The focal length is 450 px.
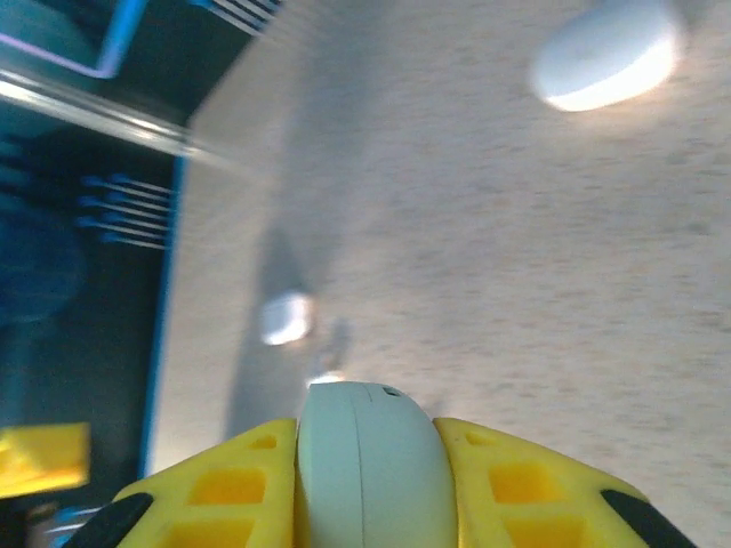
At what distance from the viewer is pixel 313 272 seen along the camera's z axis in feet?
1.297

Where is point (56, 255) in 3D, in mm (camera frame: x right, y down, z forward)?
(-490, -37, 698)

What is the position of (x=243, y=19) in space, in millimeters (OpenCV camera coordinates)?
(-165, -345, 591)

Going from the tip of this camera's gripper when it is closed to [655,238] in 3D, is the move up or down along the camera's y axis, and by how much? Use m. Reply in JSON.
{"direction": "up", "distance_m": 0.052}

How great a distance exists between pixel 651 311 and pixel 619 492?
0.148 m

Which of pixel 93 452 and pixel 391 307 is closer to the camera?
pixel 391 307

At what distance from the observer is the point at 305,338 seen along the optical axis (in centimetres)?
38.7

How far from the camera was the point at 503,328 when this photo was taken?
239mm

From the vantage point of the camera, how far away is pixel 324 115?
426 millimetres

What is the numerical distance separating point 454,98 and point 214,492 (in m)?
0.285

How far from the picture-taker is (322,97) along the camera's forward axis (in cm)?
43.7

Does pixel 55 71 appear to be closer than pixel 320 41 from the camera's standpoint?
No

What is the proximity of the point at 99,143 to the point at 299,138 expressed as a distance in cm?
51.2

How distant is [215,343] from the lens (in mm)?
542

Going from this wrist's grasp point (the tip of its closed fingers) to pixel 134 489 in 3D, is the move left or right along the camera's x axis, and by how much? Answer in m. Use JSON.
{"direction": "left", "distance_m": 0.036}

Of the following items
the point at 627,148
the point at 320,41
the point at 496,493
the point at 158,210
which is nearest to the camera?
the point at 496,493

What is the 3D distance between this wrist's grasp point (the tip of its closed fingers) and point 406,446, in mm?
19

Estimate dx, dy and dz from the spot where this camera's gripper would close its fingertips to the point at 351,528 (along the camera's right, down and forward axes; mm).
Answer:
(-4, 3, -26)

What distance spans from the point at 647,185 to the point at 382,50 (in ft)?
0.840

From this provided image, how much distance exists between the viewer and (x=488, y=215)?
0.258 meters

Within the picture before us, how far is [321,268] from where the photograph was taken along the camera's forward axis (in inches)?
15.22

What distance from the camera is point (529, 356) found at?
0.224 meters

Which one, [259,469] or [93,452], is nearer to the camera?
[259,469]

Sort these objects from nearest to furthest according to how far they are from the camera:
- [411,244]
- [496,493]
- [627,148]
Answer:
[496,493], [627,148], [411,244]

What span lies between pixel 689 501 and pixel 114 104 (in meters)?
0.905

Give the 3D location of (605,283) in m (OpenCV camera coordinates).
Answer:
(0.108, 0.002, 0.201)

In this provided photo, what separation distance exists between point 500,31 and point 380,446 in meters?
0.281
